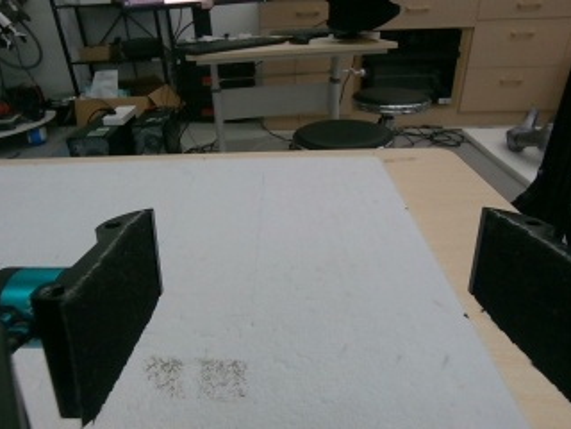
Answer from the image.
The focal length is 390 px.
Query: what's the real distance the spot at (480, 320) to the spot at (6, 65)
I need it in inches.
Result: 150.3 inches
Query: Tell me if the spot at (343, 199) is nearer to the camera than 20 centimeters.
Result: No
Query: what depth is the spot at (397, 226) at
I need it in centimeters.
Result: 30.7 centimeters
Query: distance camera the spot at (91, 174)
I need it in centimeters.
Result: 41.6 centimeters
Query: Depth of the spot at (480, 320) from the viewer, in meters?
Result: 0.224 meters
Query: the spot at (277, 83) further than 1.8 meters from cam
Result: Yes
